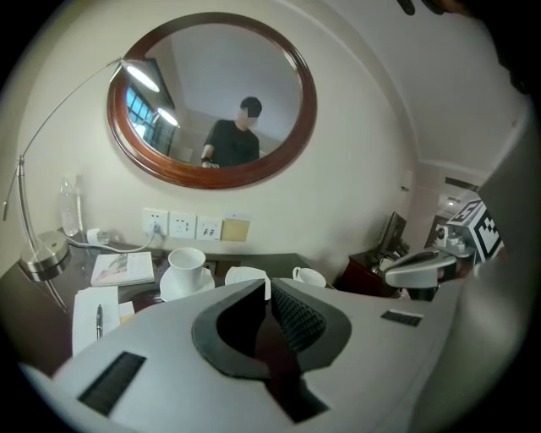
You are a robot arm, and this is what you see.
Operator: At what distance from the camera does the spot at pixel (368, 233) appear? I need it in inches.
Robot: 42
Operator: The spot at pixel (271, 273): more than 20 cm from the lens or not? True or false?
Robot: true
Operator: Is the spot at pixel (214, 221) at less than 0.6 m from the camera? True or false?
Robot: true
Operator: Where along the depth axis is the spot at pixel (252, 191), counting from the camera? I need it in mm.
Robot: 470
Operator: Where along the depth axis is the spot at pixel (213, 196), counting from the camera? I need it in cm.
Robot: 42
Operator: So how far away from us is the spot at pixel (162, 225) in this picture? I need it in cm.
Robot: 36
